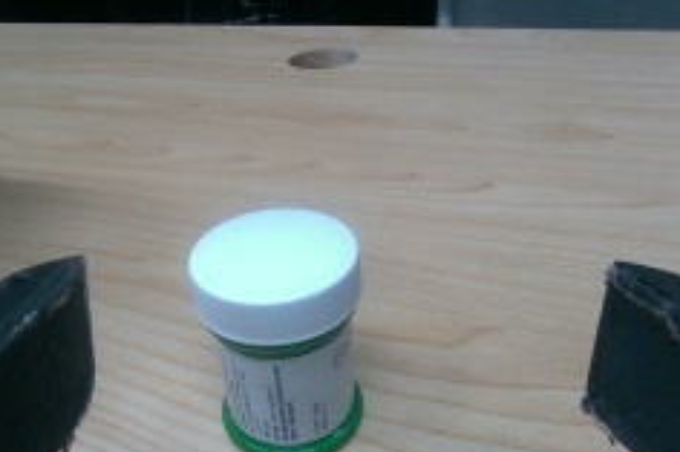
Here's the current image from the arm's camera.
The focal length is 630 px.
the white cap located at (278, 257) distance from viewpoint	14.5 cm
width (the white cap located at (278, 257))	3.7 cm
